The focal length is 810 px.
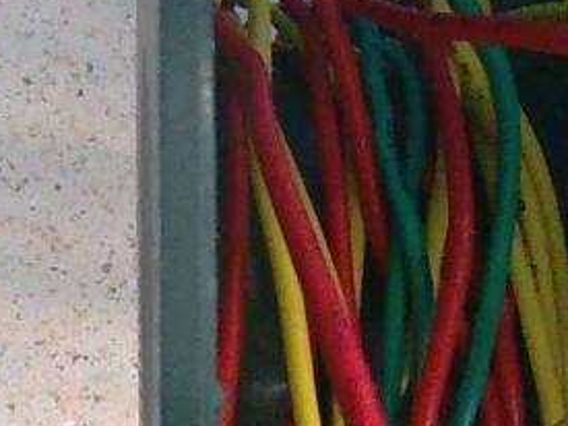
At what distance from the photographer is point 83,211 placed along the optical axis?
0.33m

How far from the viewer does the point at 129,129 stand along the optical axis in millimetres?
336

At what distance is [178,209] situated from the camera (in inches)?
2.20

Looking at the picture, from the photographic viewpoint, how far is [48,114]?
32.2 centimetres

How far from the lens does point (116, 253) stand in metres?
0.33

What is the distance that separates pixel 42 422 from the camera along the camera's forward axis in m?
0.32

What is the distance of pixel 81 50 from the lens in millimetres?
329
